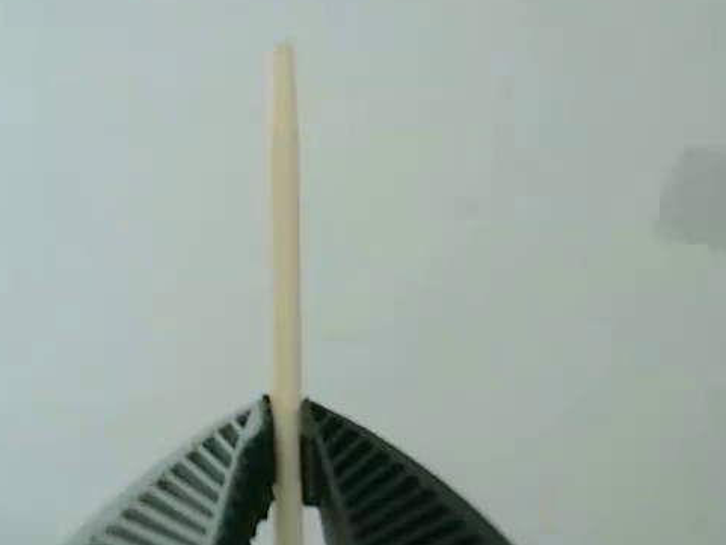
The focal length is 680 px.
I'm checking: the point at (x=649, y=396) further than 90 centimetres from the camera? nope
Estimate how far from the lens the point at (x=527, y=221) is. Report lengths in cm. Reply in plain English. About 40.7 centimetres.
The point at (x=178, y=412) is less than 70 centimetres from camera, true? yep
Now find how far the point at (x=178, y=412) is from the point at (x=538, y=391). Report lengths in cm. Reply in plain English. About 23.5 centimetres.
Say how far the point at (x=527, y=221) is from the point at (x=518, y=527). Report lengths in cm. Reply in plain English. That's roughly 22.2 centimetres.
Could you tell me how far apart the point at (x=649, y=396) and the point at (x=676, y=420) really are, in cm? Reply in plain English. About 2.7 centimetres, straight-line.
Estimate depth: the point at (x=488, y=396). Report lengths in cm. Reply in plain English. The camera is 44.8 centimetres from the point at (x=488, y=396).
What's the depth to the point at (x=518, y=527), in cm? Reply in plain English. Around 48.2 centimetres.
